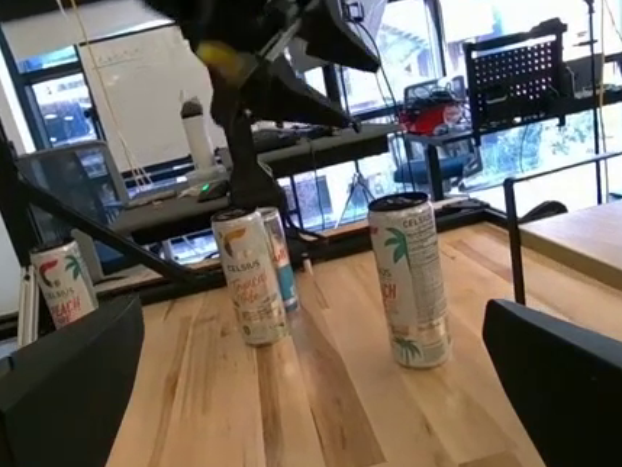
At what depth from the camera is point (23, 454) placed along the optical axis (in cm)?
6.1

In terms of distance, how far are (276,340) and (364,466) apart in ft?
0.75

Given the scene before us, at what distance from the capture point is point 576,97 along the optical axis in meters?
2.50

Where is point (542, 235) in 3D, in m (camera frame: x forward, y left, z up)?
(0.300, -0.143, -0.001)

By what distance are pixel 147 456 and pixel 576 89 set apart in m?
2.78

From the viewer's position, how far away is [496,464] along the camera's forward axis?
32.2 cm

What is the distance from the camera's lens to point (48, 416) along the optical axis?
0.07 metres

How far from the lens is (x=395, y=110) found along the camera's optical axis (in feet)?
10.45

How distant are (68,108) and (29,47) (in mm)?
528

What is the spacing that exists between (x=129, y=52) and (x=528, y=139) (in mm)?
2764

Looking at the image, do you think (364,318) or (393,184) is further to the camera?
(393,184)

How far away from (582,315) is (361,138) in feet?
2.64

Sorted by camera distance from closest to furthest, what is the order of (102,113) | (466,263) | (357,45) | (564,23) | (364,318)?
(357,45)
(364,318)
(466,263)
(564,23)
(102,113)

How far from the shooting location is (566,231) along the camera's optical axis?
0.30 meters

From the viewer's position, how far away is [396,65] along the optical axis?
3.57m

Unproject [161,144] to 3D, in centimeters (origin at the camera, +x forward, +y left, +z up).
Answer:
(339.2, 110.0, 65.6)

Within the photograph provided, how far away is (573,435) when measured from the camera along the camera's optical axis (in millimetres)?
84

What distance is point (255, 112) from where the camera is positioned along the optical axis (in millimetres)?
366

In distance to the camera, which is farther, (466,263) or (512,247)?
(466,263)

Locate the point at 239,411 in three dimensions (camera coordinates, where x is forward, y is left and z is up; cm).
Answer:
(43.3, 6.7, -16.5)

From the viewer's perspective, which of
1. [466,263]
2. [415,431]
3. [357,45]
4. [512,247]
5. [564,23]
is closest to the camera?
[512,247]

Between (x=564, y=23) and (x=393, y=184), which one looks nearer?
(x=564, y=23)

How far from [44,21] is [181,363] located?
3.82 meters
